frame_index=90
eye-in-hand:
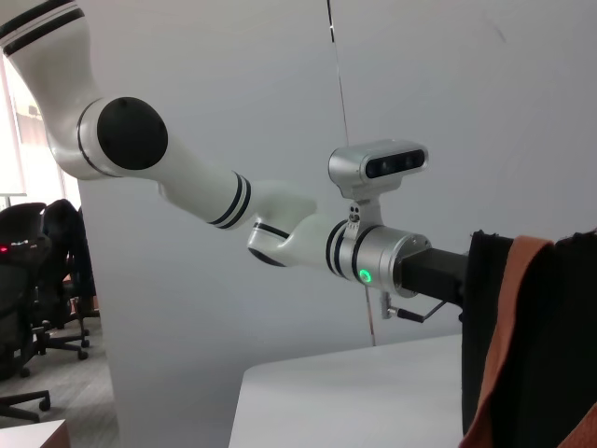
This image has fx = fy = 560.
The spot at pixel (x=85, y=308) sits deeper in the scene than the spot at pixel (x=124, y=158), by 362.4cm.
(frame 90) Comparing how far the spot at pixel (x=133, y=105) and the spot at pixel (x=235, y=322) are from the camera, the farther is the spot at pixel (x=235, y=322).
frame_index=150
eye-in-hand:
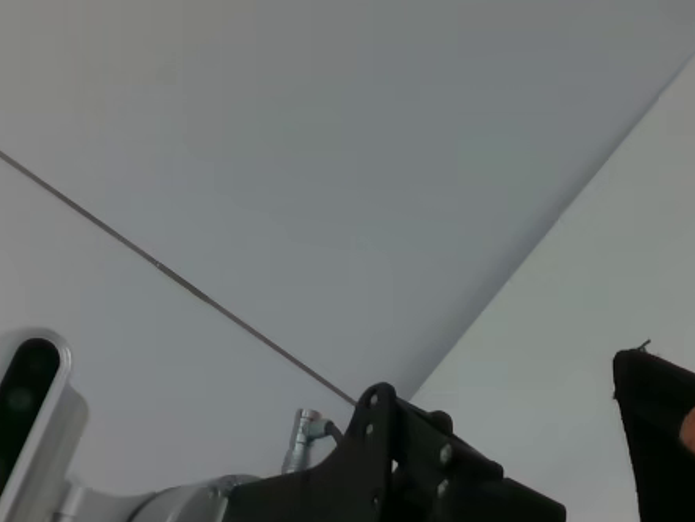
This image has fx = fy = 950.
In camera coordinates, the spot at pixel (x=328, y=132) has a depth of 71.9cm.
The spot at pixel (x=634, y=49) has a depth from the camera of 78.0cm.
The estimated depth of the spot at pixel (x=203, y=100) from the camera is 68.4cm.
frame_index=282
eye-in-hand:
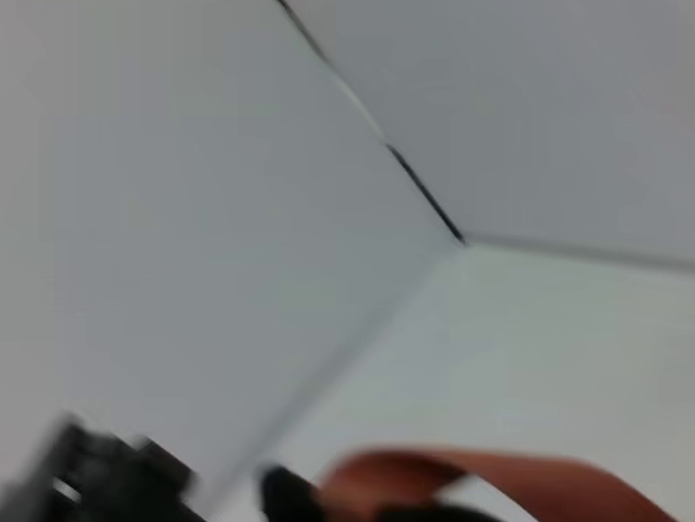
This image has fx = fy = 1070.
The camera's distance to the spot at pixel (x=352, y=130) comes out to 90.8cm.
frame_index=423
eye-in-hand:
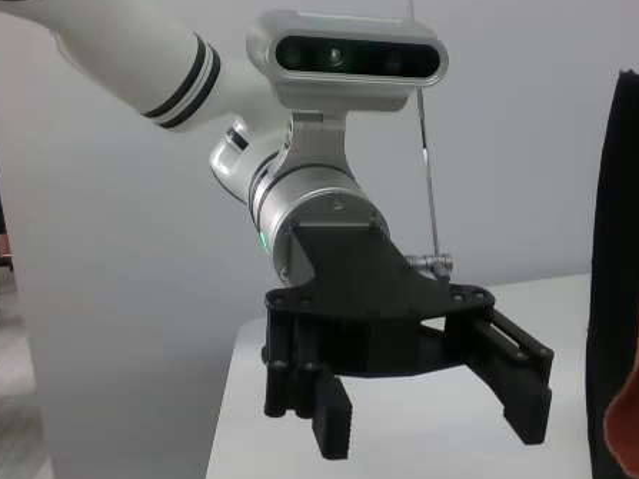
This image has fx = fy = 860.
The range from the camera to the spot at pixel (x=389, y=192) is 86.1cm.
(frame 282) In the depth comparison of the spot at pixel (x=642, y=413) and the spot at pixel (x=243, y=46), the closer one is the spot at pixel (x=642, y=413).
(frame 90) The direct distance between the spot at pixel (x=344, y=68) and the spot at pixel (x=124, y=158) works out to 49.2cm.
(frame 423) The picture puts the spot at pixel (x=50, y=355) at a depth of 88.0cm.
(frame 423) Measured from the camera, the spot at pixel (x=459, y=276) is 88.2cm away.
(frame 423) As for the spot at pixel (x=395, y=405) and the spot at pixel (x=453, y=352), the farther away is the spot at pixel (x=395, y=405).
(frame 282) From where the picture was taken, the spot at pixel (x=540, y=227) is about 81.8cm away.
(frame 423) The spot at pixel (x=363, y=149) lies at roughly 85.1cm from the camera.
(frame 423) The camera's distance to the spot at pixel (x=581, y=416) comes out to 59.3cm.
